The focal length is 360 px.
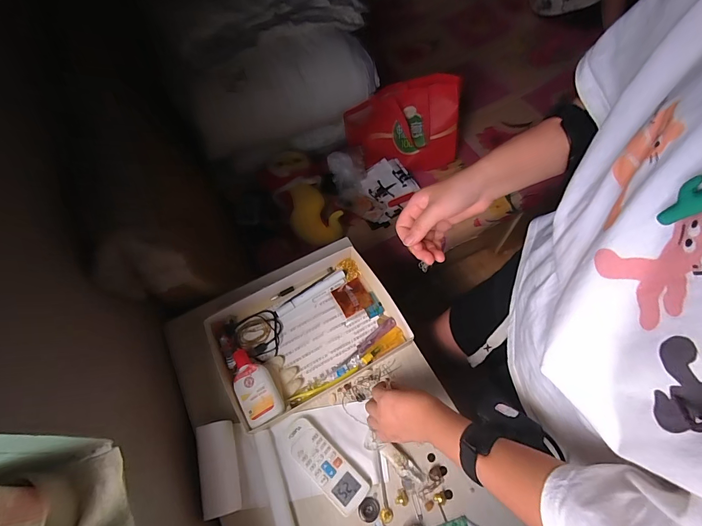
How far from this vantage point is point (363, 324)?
652 mm

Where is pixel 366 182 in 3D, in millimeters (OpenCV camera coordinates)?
(48, -256, 1146)

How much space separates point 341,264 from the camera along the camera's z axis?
27.87 inches

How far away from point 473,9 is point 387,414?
5.737 ft

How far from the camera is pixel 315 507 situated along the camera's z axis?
528mm

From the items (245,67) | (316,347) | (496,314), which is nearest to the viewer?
(316,347)

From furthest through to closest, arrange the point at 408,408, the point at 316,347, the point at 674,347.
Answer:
the point at 316,347
the point at 408,408
the point at 674,347

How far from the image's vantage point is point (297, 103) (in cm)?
103.0

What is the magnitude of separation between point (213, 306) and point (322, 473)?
351 mm

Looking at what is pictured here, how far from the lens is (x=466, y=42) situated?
4.817 feet

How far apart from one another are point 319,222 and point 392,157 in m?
0.345

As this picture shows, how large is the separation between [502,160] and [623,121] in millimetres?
116

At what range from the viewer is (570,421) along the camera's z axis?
387 millimetres

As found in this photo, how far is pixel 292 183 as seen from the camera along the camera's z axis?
102.0cm

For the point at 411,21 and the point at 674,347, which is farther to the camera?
the point at 411,21

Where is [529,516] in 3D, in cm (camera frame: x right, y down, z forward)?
(15.3, 21.7, 30.3)

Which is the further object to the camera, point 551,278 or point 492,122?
point 492,122

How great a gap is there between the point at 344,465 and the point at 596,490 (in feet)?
1.160

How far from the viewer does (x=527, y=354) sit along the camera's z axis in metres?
0.431

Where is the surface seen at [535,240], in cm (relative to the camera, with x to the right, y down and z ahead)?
(26.8, -3.2, 52.2)

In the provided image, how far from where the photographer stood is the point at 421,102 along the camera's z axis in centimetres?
105.6

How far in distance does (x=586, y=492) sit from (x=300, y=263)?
1.832 ft
